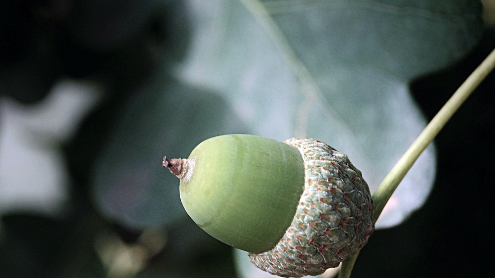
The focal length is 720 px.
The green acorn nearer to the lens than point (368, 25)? yes
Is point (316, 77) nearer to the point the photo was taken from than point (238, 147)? no
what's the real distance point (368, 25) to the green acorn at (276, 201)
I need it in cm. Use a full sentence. The real-world distance between point (368, 25) and the green acorn at (276, 201) is approximately 4.3 centimeters.
